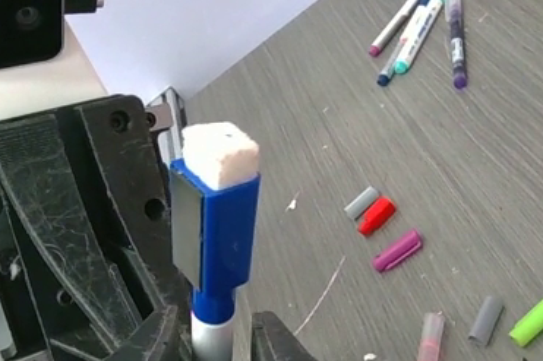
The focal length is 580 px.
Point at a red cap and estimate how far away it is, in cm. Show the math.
Position in the image: (378, 215)
Opposite edges: (361, 233), (390, 200)
Apparent size = √((390 - 361)² + (233 - 200)²) = 44 px
Physical size ≈ 3.5 cm
Depth = focal length · physical size / apparent size = 580 · 3.5 / 44 = 46.1 cm
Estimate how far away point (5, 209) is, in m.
0.191
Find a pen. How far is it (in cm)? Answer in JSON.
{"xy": [215, 173], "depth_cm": 9.4}
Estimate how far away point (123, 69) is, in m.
0.837
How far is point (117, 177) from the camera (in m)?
0.188
